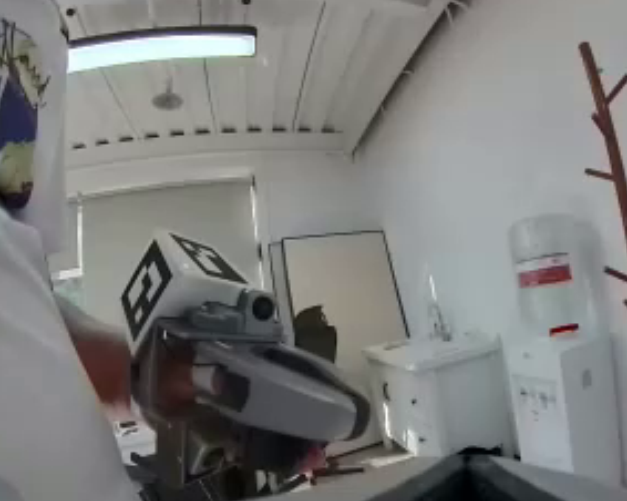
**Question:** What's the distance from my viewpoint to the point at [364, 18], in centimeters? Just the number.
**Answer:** 206.7

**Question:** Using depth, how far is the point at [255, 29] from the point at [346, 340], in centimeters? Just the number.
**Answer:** 212.4

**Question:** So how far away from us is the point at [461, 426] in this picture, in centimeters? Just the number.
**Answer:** 136.7

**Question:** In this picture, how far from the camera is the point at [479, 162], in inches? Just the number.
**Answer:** 61.8

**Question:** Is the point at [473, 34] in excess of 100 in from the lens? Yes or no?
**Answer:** no

